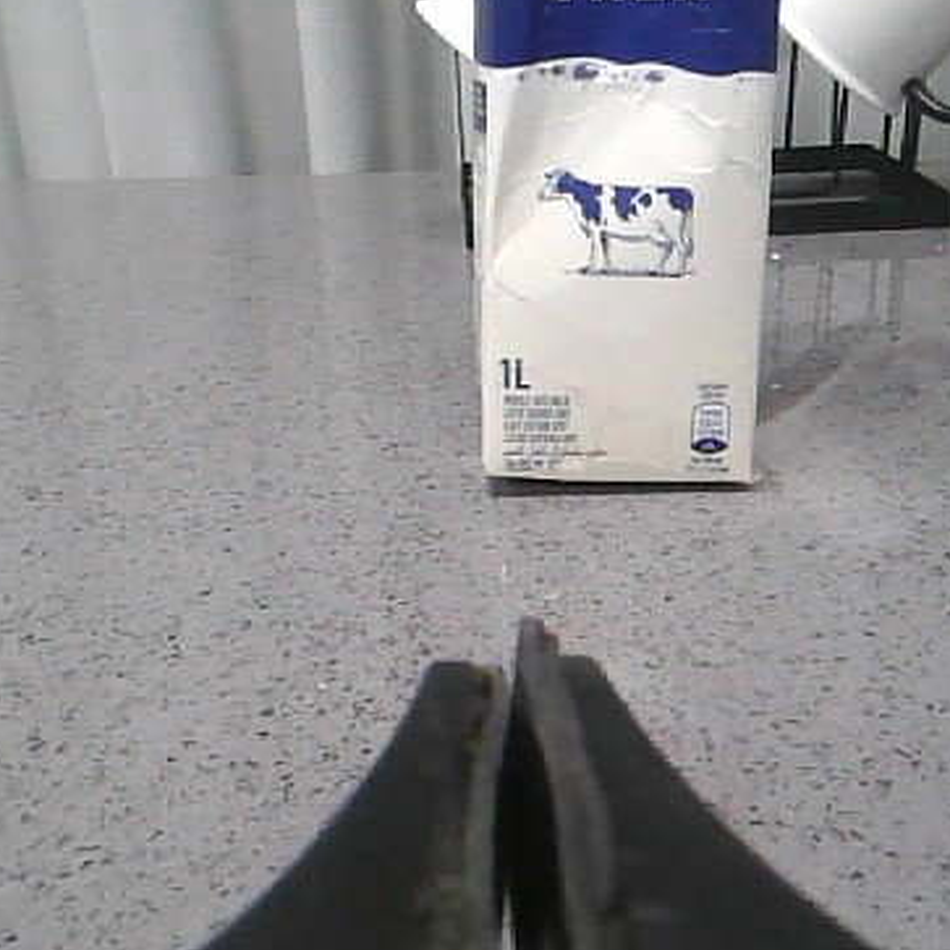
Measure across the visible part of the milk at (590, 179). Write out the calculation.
True size ≈ 7.3 cm
Edge pixels: (474, 178), (767, 183)
Apparent size = √((767 − 474)² + (183 − 178)²) = 293 px
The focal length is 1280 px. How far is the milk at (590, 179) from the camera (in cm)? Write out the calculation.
Distance from the camera = focal length × true size ÷ apparent size = 1280 × 7.3 ÷ 293 = 31.9 cm
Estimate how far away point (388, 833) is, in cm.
8.5
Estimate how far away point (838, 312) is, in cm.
49.6
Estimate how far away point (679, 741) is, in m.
0.26
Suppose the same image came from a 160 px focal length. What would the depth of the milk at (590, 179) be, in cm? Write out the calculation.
Distance from the camera = focal length × true size ÷ apparent size = 160 × 7.3 ÷ 293 = 4.0 cm
